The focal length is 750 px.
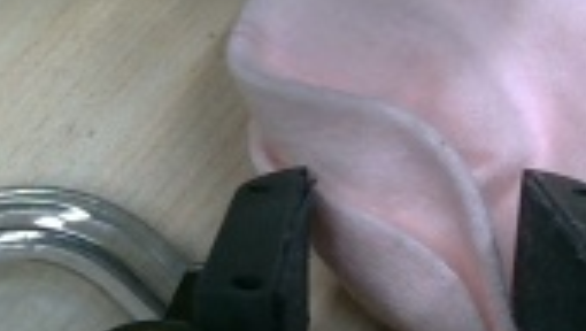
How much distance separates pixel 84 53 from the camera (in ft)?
0.426

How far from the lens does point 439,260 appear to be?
3.73 inches

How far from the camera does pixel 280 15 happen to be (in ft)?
0.356

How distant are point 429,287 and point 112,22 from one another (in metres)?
0.072

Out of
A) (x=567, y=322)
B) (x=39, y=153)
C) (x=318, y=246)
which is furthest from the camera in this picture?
(x=39, y=153)

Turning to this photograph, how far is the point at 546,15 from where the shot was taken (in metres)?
0.103

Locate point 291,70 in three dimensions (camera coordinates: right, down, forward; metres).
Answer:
(0.000, -0.013, 0.106)

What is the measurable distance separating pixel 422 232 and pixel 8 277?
6.6 centimetres

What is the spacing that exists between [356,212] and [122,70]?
53mm

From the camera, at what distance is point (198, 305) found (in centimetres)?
7.4

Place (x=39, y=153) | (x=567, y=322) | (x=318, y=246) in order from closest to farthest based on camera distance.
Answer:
(x=567, y=322) → (x=318, y=246) → (x=39, y=153)

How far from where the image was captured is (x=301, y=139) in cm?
10.1

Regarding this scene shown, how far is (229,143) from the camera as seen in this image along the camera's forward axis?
124 mm

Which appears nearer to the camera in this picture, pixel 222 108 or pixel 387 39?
pixel 387 39

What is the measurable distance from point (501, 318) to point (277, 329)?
35 mm

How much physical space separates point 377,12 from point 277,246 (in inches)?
1.60

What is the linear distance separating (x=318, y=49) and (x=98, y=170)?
43 millimetres

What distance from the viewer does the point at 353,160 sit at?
0.322 ft

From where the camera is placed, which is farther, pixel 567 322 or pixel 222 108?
pixel 222 108

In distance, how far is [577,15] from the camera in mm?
105

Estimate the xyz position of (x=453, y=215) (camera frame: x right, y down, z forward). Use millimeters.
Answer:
(21, 6, 94)

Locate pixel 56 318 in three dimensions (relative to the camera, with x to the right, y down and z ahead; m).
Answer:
(-0.036, 0.024, 0.117)

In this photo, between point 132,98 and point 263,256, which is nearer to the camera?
point 263,256
